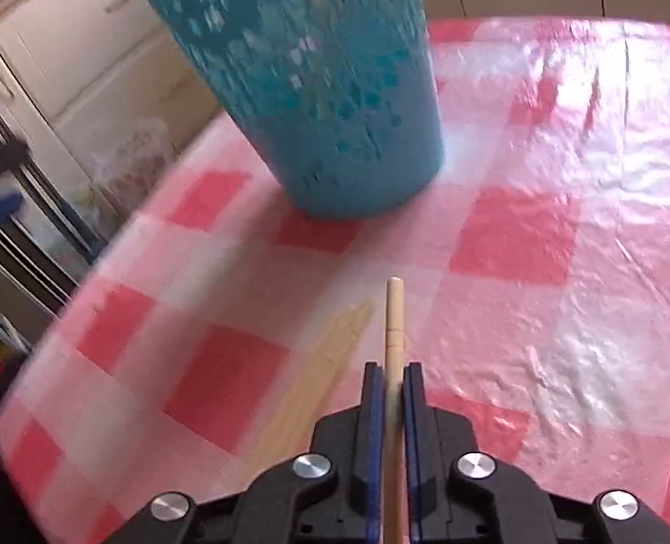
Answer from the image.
how far is it the surface at (302, 148) to the glossy pink-and-white checked plastic cloth near (653, 231)
(1) 17.0cm
(2) 9.2cm
(3) 31.3cm
Answer:
(1)
how far is it the surface at (641, 2) to the surface at (185, 395)
(1) 427.2cm
(2) 58.6cm
(3) 113.6cm
(4) 220.3cm
Answer:
(3)
how far is it the surface at (603, 49) to the surface at (220, 451)
(1) 35.9cm
(2) 21.4cm
Answer:
(1)
how far is it the surface at (108, 475) to the surface at (592, 104)
(1) 24.3cm
(2) 35.2cm
Answer:
(2)
Along the viewing direction, how far away is the glossy pink-and-white checked plastic cloth near (653, 231)?
(1) 16.9cm
(2) 32.7cm
Answer:
(1)
closer one? the surface at (302, 148) / the surface at (603, 49)
(1) the surface at (603, 49)
(2) the surface at (302, 148)
Answer:
(2)
